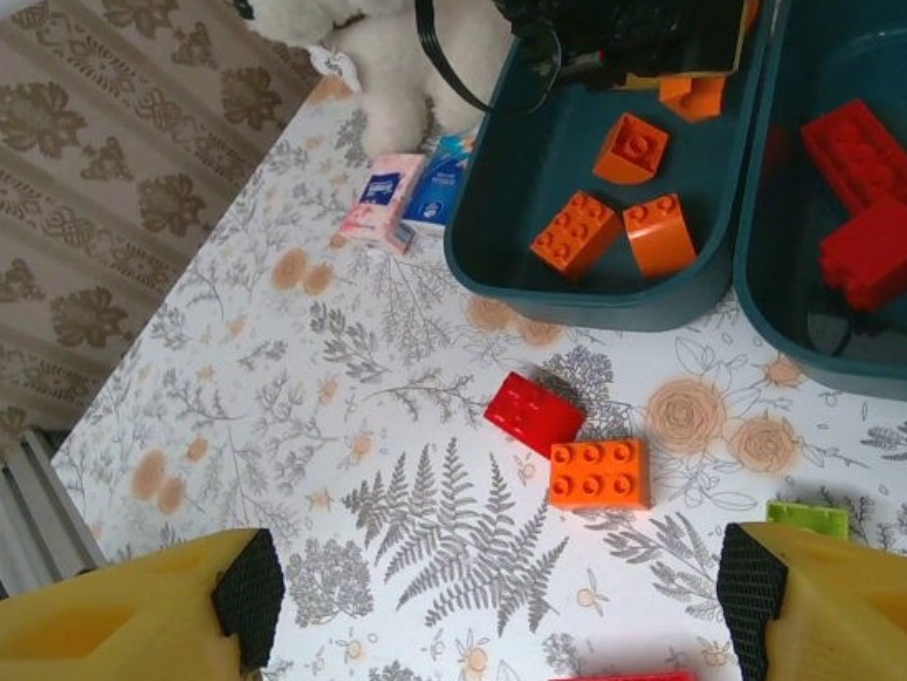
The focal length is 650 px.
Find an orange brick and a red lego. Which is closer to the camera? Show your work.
Orange brick: pixel (593, 474), depth ≈ 32.6 cm
Red lego: pixel (527, 410), depth ≈ 36.0 cm
Depths: 32.6 < 36.0
Closer: orange brick
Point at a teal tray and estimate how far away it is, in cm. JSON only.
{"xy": [530, 161], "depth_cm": 43.1}
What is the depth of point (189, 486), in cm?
49.5
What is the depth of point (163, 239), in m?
0.68
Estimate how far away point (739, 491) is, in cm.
30.7
